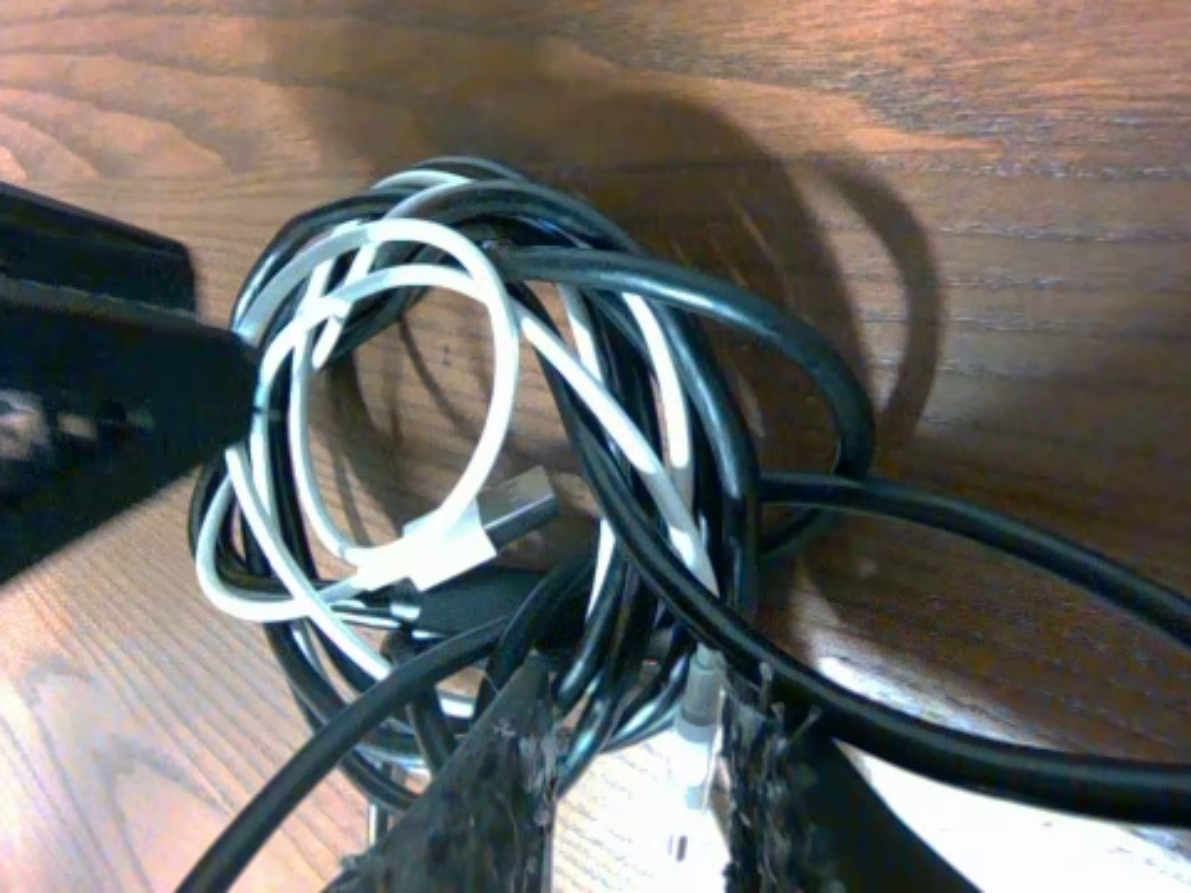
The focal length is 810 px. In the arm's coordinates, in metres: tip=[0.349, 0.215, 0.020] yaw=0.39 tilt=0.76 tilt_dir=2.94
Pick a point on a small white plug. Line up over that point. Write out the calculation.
Small white plug: pixel (698, 720)
Spot straight below the gripper: (663, 716)
Gap right in the image ≈ 0.006 m
Gap up in the image ≈ 0.001 m
Image right, in the arm's axes = (cos(yaw), sin(yaw)) = (cos(0.39), sin(0.39)) = (0.925, 0.380)
Image up, in the arm's axes = (-sin(yaw), cos(yaw)) = (-0.380, 0.925)
Move = gap right * image right + gap up * image up = 0.006 * (0.925, 0.380) + 0.001 * (-0.380, 0.925) = (0.005, 0.003) m
Goal = tip + move = (0.349, 0.215) + (0.005, 0.003) = (0.354, 0.218) m
Distance to move = sqrt(0.005^2 + 0.003^2) = 0.006 m
Lined up before moving (within 0.02 m)? 0.006 < 0.02, so yes
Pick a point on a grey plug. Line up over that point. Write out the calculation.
Grey plug: pixel (509, 517)
Spot straight below the gripper: (663, 716)
Gap right in the image ≈ -0.039 m
Gap up in the image ≈ 0.020 m
Image right, in the arm's axes = (cos(yaw), sin(yaw)) = (cos(0.39), sin(0.39)) = (0.925, 0.380)
Image up, in the arm's axes = (-sin(yaw), cos(yaw)) = (-0.380, 0.925)
Move = gap right * image right + gap up * image up = -0.039 * (0.925, 0.380) + 0.020 * (-0.380, 0.925) = (-0.044, 0.004) m
Goal = tip + move = (0.349, 0.215) + (-0.044, 0.004) = (0.305, 0.219) m
Distance to move = sqrt((-0.044)^2 + 0.004^2) = 0.044 m
Lined up before moving (within 0.02 m)? 0.044 >= 0.02, so no
